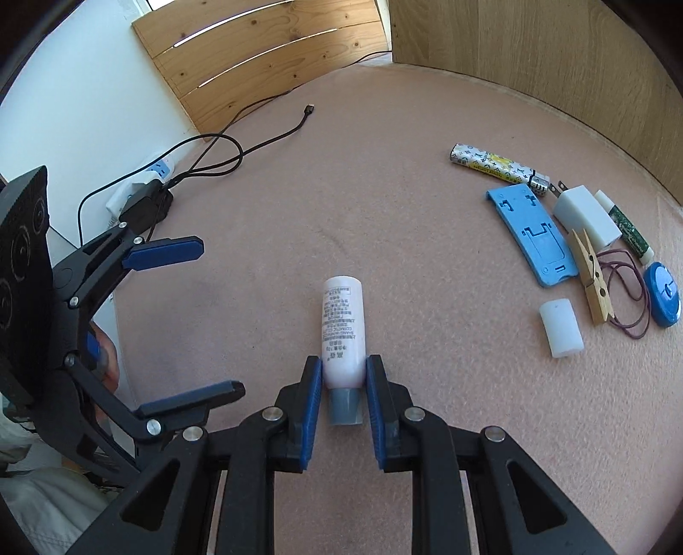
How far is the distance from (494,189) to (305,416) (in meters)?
0.177

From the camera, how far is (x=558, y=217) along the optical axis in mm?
132

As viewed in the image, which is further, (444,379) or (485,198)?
(485,198)

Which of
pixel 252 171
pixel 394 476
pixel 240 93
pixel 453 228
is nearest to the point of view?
pixel 394 476

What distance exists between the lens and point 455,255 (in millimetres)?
144

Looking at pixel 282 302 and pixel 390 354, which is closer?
pixel 390 354

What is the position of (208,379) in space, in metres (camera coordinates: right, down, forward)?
(-0.086, 0.054, 0.147)

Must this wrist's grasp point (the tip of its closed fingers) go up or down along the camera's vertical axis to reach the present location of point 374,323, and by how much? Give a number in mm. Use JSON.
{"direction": "up", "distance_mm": 22}

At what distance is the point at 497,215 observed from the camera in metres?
0.149

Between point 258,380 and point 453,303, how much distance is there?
11.6cm

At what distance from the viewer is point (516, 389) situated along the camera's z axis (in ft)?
0.340

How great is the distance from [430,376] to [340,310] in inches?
2.15

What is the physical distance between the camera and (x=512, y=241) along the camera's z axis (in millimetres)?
138

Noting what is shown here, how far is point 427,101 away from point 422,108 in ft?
0.074

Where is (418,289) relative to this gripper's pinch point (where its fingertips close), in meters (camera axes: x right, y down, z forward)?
(0.040, -0.040, 0.011)

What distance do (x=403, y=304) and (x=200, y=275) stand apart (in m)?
0.156

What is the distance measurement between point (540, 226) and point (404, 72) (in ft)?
1.176

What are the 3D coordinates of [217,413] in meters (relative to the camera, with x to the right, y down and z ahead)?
(-0.076, 0.071, 0.135)

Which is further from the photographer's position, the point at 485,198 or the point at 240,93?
the point at 240,93

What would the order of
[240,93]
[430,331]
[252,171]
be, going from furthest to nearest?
[240,93], [252,171], [430,331]

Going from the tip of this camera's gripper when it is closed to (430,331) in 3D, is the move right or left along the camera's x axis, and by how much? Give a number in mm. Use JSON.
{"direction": "right", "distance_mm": 44}

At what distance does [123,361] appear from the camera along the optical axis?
0.174m

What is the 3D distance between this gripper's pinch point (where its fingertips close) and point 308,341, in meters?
0.027

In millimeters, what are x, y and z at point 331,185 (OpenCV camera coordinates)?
(-9, -87, 196)

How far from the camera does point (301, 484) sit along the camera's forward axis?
108 mm

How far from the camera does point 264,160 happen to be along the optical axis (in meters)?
0.242

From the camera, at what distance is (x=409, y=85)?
0.271m
